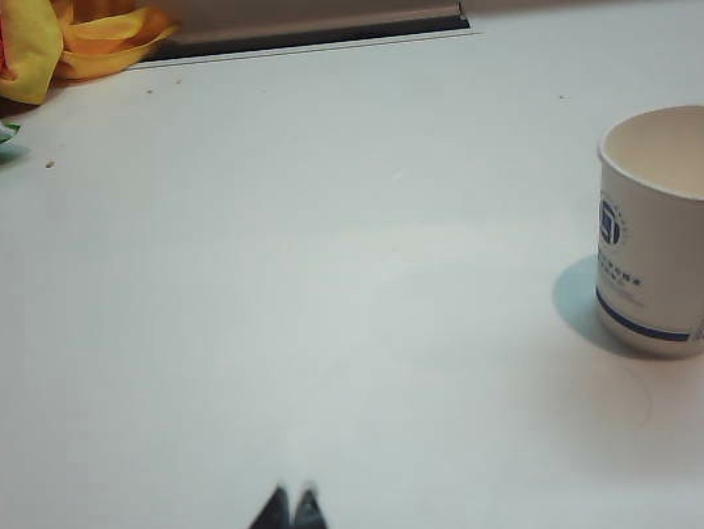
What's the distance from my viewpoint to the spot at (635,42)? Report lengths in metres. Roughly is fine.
The camera is 0.53 metres from the spot at (635,42).
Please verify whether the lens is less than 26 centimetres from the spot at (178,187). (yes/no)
No
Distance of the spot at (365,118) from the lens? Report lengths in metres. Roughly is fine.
The spot at (365,118) sits about 0.48 metres away.
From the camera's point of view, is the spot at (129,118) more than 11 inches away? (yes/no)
Yes
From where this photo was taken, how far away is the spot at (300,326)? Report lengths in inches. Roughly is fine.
Roughly 12 inches from the viewpoint.
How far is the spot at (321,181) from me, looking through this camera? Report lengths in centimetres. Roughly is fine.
The depth is 41 centimetres.
